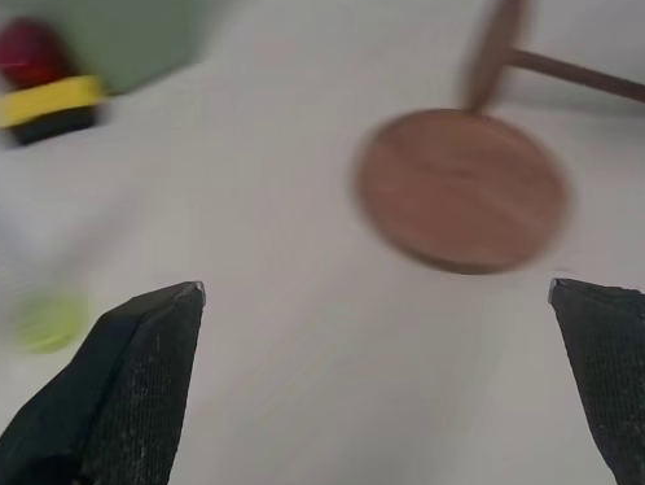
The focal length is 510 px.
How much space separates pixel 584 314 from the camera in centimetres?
8.9

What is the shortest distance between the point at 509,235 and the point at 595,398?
9.00 inches

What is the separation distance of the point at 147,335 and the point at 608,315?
7.2cm

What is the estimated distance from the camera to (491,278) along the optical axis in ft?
0.966

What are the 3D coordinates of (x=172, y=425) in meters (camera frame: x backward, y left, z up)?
(-0.084, 0.025, -0.030)

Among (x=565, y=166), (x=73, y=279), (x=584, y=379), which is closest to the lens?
(x=584, y=379)

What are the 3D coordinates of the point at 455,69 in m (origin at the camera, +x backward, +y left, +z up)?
(-0.410, -0.107, 0.139)

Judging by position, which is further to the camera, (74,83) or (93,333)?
(74,83)

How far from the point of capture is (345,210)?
0.321 metres

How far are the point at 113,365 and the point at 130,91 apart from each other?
37.4 cm

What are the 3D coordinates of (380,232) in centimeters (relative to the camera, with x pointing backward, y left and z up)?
(-31.2, -3.5, 0.6)

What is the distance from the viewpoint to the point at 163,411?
0.262 feet

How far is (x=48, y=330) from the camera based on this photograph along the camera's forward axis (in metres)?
0.266

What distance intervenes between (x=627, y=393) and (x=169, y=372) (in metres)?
0.071

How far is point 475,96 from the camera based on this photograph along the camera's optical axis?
1.212ft

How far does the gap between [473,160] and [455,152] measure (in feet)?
0.043

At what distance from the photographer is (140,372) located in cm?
7.2

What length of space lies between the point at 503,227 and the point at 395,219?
0.214ft

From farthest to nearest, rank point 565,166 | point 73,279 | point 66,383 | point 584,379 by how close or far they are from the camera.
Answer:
point 565,166, point 73,279, point 584,379, point 66,383

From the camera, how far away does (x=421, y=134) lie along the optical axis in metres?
0.351

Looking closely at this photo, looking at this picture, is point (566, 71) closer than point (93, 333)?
No

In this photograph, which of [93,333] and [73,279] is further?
[73,279]

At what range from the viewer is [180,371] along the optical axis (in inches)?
3.49
